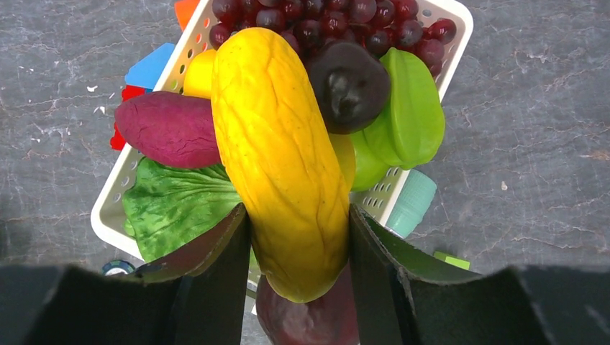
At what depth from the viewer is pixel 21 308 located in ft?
0.103

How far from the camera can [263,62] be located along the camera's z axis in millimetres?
121

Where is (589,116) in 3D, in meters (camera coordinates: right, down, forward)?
(0.316, -0.063, 0.341)

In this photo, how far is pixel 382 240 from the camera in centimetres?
9.7

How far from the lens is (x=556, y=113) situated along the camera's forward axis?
0.339 metres

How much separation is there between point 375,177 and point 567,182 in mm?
239

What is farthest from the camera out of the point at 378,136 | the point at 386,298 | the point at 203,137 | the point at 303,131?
the point at 378,136

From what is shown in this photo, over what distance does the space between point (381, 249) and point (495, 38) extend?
1.181ft

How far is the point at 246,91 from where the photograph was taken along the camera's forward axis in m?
0.117

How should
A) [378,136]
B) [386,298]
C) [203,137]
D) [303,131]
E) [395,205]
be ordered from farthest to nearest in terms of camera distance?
[395,205], [378,136], [203,137], [303,131], [386,298]

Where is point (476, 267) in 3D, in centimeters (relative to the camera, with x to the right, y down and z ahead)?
(18.4, 9.9, 32.8)

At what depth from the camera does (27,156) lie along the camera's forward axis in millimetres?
320

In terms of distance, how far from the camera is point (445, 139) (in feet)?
1.096

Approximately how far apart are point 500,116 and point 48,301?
15.61 inches

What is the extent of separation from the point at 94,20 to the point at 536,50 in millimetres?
483

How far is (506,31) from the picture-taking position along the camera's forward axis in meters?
0.342

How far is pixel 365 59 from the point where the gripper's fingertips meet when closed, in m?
0.107

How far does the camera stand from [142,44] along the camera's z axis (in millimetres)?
329

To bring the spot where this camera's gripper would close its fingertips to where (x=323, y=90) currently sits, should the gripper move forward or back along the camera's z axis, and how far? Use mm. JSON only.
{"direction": "forward", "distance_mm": 46}

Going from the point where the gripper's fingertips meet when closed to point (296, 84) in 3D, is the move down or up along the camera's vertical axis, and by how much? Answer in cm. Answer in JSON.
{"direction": "up", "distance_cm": 5.2}

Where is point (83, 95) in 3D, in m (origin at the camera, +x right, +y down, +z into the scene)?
(-0.231, -0.082, 0.324)

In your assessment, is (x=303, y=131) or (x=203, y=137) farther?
(x=203, y=137)

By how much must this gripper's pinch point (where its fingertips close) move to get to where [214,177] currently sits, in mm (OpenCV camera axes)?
(-64, -14, 79)

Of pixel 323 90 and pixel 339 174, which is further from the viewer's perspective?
pixel 323 90

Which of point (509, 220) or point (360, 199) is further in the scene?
point (509, 220)

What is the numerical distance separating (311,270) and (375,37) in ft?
0.647

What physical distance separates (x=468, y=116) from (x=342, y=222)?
277 mm
